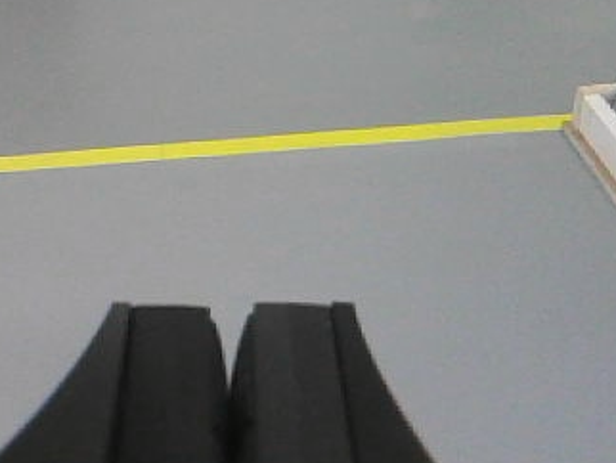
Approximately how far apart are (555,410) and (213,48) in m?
1.146

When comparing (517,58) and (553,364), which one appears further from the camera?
(517,58)

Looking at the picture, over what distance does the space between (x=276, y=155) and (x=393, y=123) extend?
24.9 cm

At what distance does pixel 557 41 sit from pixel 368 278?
2.965 ft

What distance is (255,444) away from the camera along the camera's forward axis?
10.3cm

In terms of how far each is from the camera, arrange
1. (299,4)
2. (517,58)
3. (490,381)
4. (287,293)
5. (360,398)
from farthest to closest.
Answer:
(299,4)
(517,58)
(287,293)
(490,381)
(360,398)

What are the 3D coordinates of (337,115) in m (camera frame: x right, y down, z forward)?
(0.059, -0.226, 1.843)

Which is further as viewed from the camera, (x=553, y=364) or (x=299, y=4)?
(x=299, y=4)

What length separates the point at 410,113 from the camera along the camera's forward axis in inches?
72.70

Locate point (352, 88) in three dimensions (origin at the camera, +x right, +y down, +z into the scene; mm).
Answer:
(93, -291, 1924)

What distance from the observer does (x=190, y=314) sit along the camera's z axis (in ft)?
0.472

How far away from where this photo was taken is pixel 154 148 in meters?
1.762

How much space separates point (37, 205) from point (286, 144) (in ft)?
1.541

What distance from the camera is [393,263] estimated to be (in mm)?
1498

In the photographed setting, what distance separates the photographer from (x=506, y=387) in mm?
1302

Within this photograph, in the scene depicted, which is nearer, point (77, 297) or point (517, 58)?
point (77, 297)

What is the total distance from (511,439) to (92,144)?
95.1cm

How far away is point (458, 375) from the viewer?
1.317 m

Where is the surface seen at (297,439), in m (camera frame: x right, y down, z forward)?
(-0.001, 0.022, 0.105)

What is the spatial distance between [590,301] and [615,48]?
0.824 meters

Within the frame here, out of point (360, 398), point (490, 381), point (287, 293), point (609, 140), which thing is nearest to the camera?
point (360, 398)

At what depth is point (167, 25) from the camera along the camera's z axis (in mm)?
2174

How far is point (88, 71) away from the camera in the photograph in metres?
2.000
